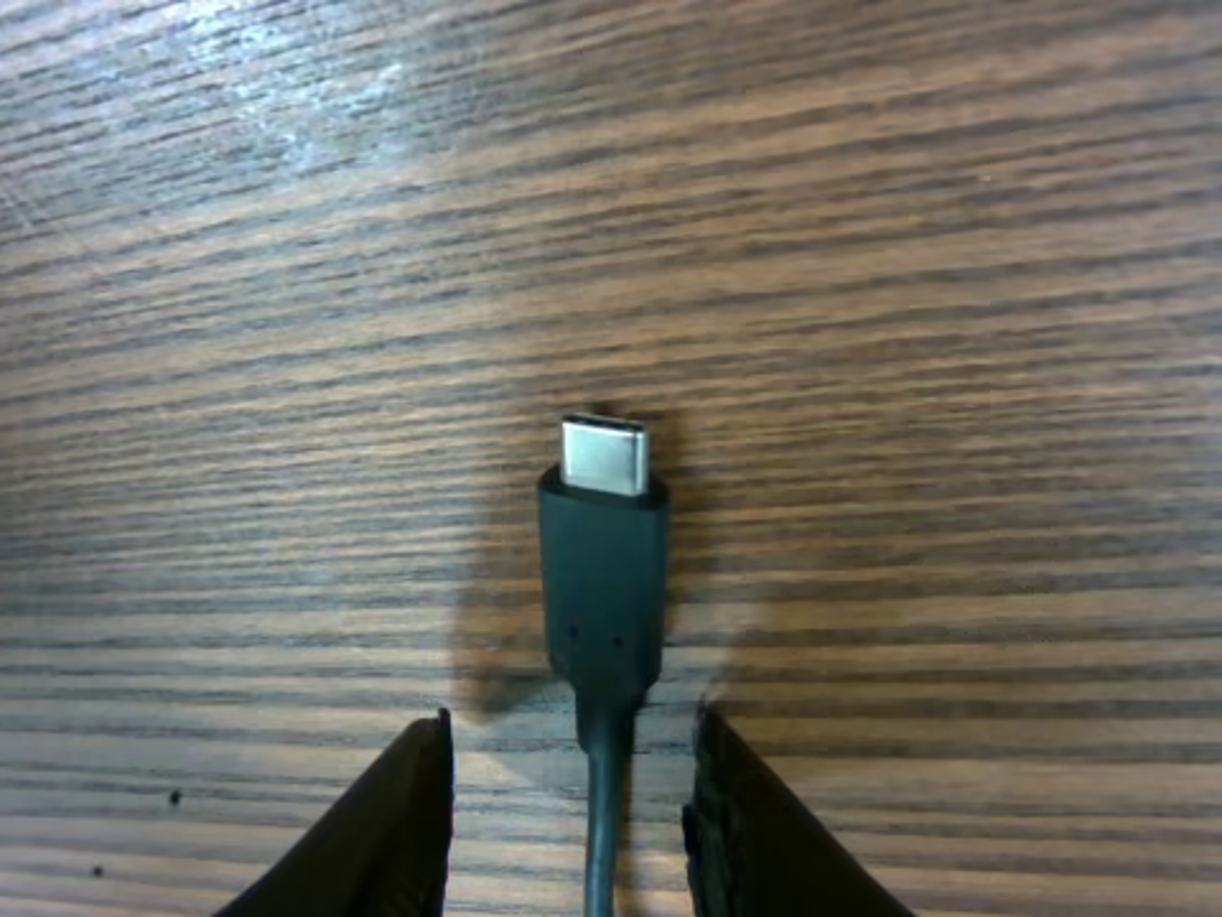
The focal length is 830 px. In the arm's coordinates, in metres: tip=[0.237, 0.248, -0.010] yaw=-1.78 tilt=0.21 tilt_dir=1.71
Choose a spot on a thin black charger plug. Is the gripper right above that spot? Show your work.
Thin black charger plug: at (602, 497)
Spot straight below the gripper: (574, 755)
Offset right in the image ~ 0.003 m
Offset up in the image ~ 0.035 m
Image right, in the arm's axes = (cos(yaw), sin(yaw)) = (cos(-1.78), sin(-1.78)) = (-0.208, -0.978)
Image up, in the arm's axes = (-sin(yaw), cos(yaw)) = (0.978, -0.208)
Move = offset right * image right + offset up * image up = 0.003 * (-0.208, -0.978) + 0.035 * (0.978, -0.208) = (0.034, -0.010) m
Target = tip + move = (0.237, 0.248) + (0.034, -0.010) = (0.271, 0.238) m
Distance to move = sqrt(0.034**2 + (-0.010)**2) = 0.035 m
Lined up (within 0.02 m)? 0.035 >= 0.02, so no
